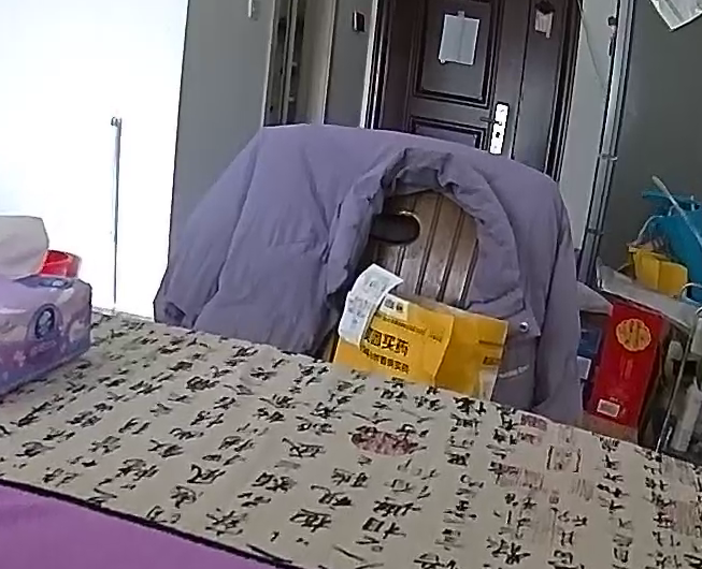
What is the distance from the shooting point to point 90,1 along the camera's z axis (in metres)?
2.80

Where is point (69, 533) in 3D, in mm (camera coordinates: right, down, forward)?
(-133, 115, 349)

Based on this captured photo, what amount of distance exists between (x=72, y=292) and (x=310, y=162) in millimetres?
572

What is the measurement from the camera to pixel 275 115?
381.9cm

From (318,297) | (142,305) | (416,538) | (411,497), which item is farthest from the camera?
(142,305)

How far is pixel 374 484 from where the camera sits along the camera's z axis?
463 mm

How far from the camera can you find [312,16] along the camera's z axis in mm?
4151

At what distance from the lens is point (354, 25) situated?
14.852 ft

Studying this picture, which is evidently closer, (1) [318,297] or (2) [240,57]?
(1) [318,297]

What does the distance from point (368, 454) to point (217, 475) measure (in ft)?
0.35

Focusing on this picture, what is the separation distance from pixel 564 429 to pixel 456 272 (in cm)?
43.1

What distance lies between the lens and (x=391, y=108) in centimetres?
486.7

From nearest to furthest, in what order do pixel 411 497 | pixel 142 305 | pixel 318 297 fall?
pixel 411 497
pixel 318 297
pixel 142 305

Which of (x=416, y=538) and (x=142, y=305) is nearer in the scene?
(x=416, y=538)

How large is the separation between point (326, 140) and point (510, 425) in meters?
0.61

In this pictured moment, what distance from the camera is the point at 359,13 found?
15.100ft

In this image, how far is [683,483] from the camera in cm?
54.8

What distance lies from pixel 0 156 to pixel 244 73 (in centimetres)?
105.7

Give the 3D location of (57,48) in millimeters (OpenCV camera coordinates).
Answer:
(-1067, -973, 2881)

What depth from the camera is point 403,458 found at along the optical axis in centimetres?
50.3

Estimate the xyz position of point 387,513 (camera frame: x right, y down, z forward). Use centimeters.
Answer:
(2.1, 12.5, 42.9)

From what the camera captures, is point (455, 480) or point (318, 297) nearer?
point (455, 480)

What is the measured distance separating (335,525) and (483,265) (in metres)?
0.61
